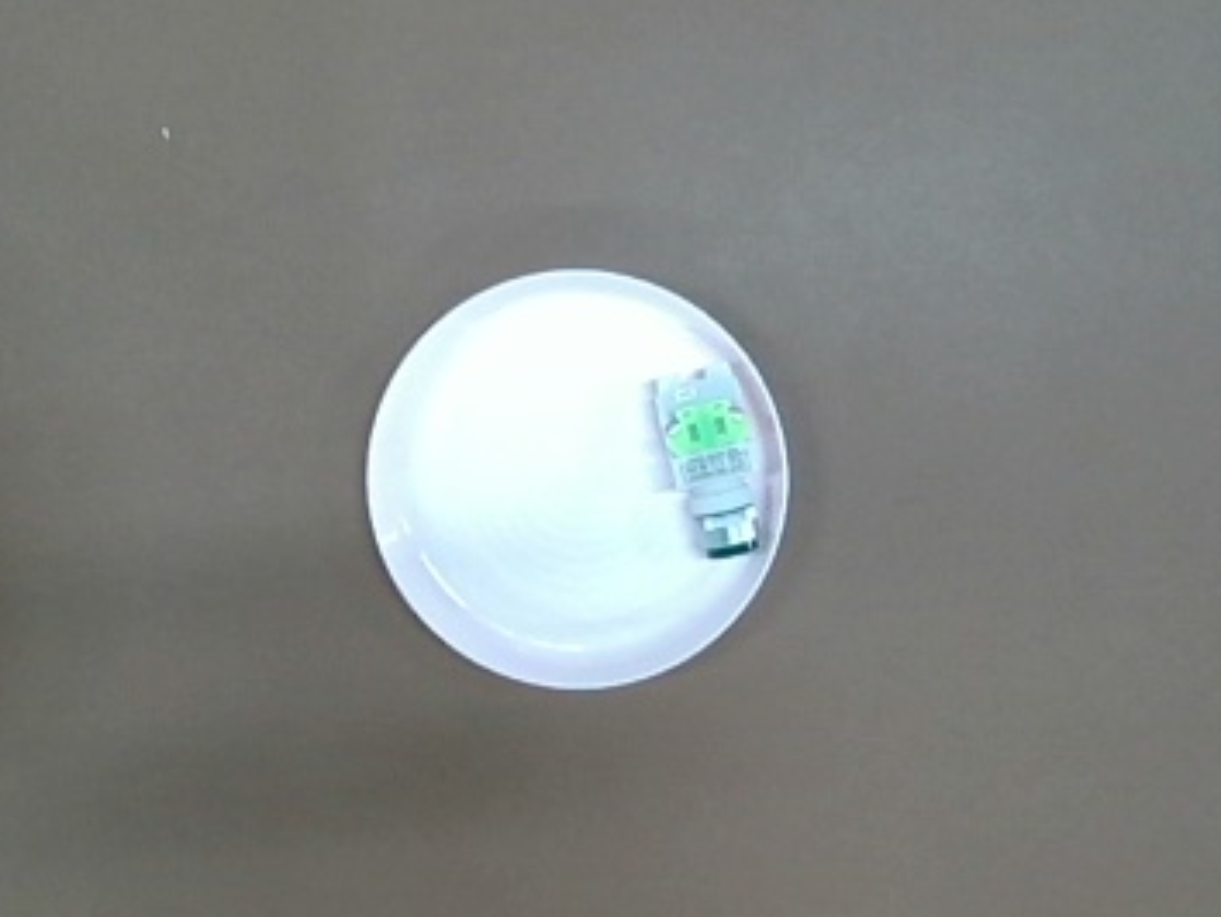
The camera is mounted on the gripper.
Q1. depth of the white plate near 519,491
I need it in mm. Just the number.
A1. 599

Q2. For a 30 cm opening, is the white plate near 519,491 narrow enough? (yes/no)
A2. yes

